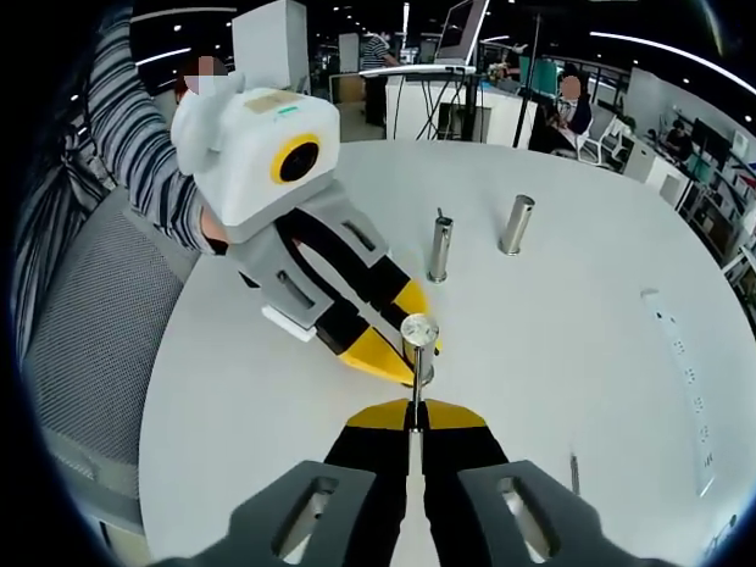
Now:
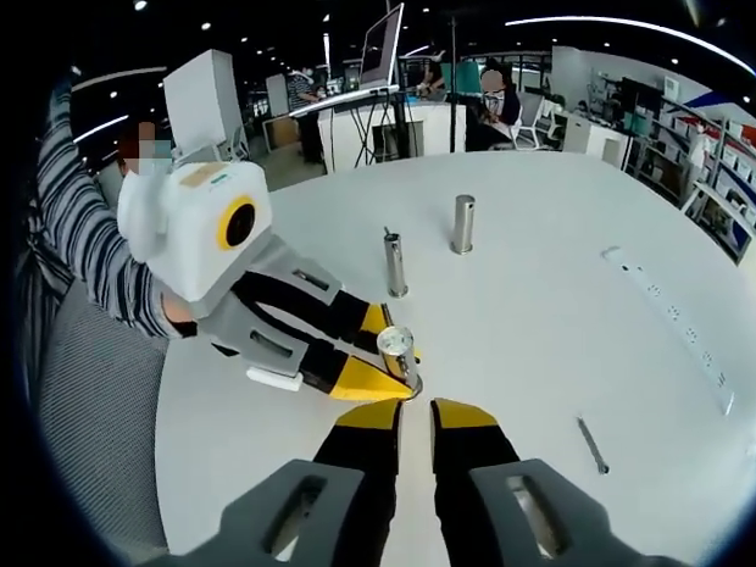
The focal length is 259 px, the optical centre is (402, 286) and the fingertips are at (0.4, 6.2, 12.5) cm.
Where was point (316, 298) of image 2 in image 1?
[358, 256]
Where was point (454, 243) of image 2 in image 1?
[502, 241]
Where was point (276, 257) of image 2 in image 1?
[330, 203]
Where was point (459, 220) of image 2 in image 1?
[514, 220]
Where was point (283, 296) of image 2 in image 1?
[326, 244]
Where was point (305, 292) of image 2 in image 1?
[349, 246]
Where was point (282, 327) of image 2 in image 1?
[312, 275]
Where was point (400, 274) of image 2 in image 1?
[443, 260]
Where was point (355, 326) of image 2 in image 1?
[388, 296]
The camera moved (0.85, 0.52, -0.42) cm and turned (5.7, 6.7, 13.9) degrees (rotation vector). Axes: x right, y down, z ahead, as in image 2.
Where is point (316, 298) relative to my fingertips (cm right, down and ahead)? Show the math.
Match in image 1: (358, 256)
Lens distortion: small
Corrected for the turn = (358, 256) rotated by (-5.7, -6.7, -13.9) degrees = (324, 297)
Shift in x = 324 - 316 = 8 px, too small to triangulate
Depth by eye ≈ 15.2 cm
Right of the camera ≈ -5.3 cm
Down from the camera ≈ 0.7 cm
Offset = (right, down, depth) - fingertips = (-5.3, 0.7, 15.2) - (0.4, 6.2, 12.5) = (-5.7, -5.5, 2.7) cm
Would closing now pinch that exact spot? no
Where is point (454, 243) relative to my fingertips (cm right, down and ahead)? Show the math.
Match in image 1: (502, 241)
Lens distortion: small
Corrected for the turn = (502, 241) rotated by (-5.7, -6.7, -13.9) degrees = (458, 250)
Shift in y = 250 - 243 = 7 px, too small to triangulate
Depth by eye ≈ 28.2 cm
Right of the camera ≈ 5.7 cm
Down from the camera ≈ -4.9 cm
Offset = (right, down, depth) - fingertips = (5.7, -4.9, 28.2) - (0.4, 6.2, 12.5) = (5.3, -11.1, 15.7) cm
Would closing now pinch that exact spot? no
